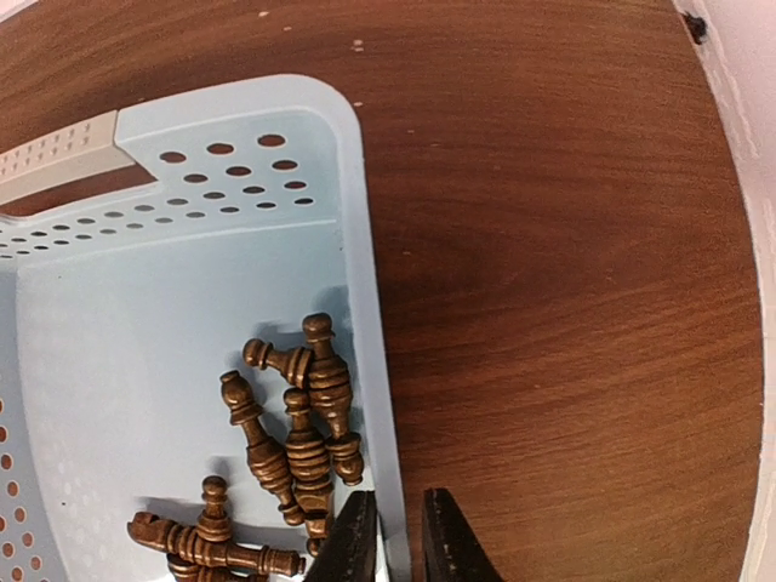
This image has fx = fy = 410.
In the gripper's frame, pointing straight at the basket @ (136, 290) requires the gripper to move up.
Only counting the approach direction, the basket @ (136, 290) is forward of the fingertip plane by 8 cm.
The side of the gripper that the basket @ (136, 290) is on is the left.
